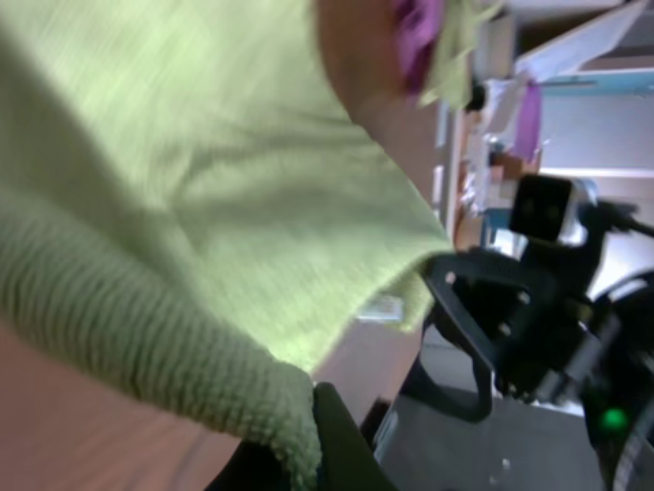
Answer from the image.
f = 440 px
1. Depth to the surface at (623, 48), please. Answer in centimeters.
188.1
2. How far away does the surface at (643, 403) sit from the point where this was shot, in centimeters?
28.8
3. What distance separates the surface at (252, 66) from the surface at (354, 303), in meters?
0.150
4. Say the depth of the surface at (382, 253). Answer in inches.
9.0
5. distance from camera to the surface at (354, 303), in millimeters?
216
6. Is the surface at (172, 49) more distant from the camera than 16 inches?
No
